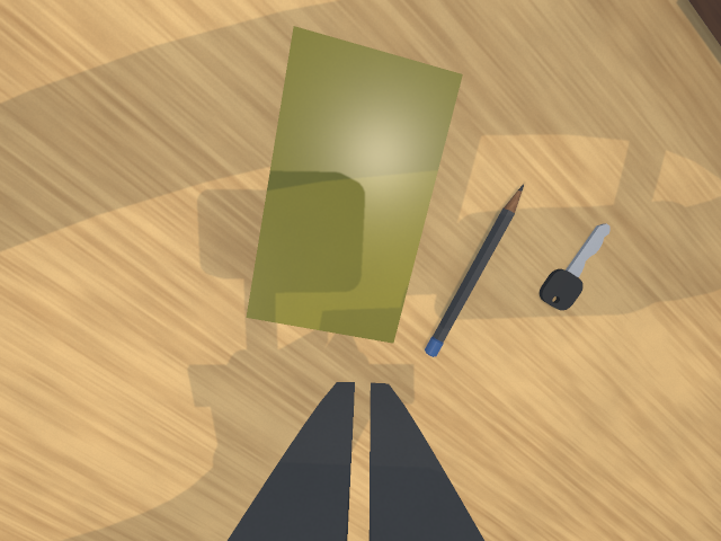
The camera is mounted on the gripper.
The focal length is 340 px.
Quick one: depth of the pencil at x=473, y=275? Round it.
About 0.17 m.
Quick one: depth of the surface at x=491, y=321? Round it.
About 0.18 m.
Let me know the depth of the surface at x=572, y=523. Round it.
About 0.22 m.
Seen from the camera, which is farther off, the block at x=348, y=186 or the key at x=569, y=277?
The key.
Say whether the surface at x=512, y=239 sits closer to the lens than the surface at x=370, y=254 does. Answer yes or no.
No.
Tell me the distance between the camera and the surface at x=43, y=504. Round it.
About 0.18 m.
Find the depth of the surface at x=25, y=521. Round it.
About 0.19 m.
